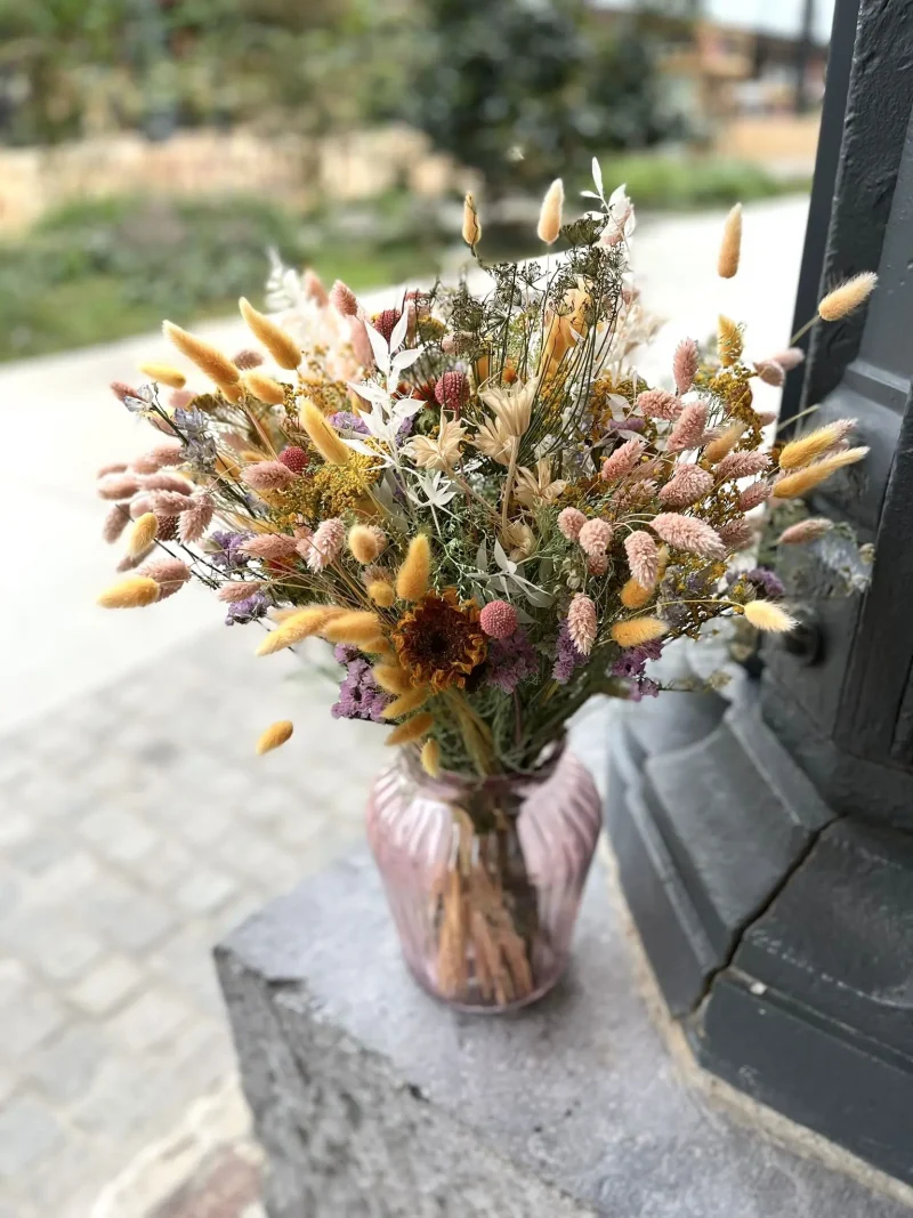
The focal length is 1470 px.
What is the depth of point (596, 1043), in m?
0.955
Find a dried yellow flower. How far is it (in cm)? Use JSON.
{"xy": [730, 243], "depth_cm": 73.2}
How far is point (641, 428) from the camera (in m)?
0.739
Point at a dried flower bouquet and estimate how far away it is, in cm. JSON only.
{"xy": [470, 491], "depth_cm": 71.3}
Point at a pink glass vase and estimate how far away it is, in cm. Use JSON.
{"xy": [485, 876], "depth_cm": 89.9}
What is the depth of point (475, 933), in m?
0.922
